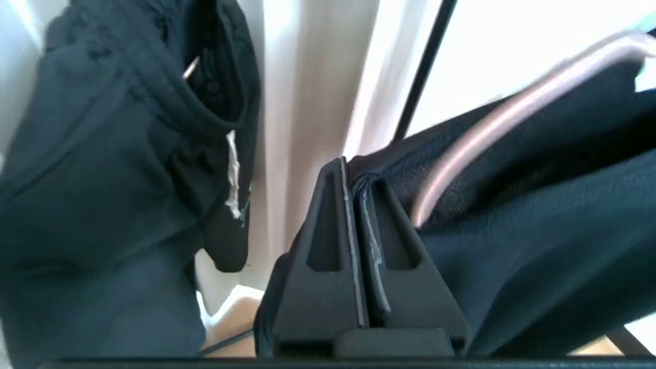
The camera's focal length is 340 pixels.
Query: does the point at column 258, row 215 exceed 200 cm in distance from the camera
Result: no
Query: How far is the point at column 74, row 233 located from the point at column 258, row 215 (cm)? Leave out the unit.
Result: 65.6
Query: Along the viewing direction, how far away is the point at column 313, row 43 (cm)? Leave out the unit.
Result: 57.1
